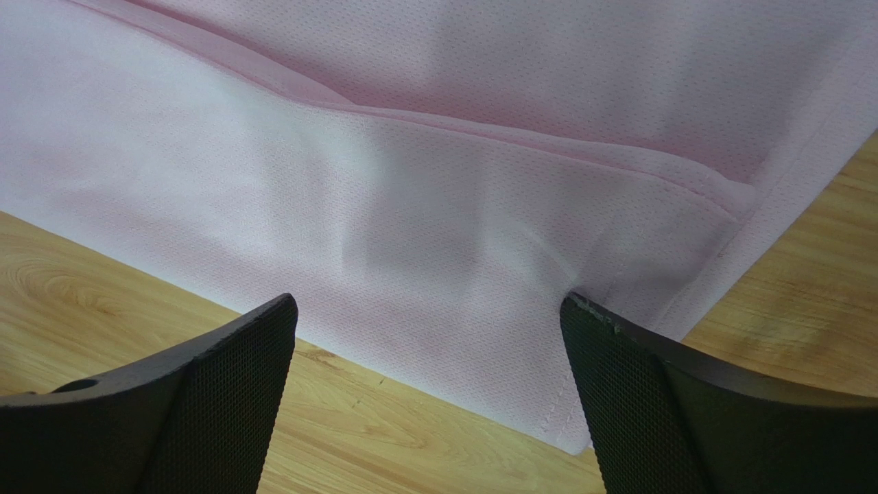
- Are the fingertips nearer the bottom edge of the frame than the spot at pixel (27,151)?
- yes
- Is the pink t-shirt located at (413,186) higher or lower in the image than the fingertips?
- higher
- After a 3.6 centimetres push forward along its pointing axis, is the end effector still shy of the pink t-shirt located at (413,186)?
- no
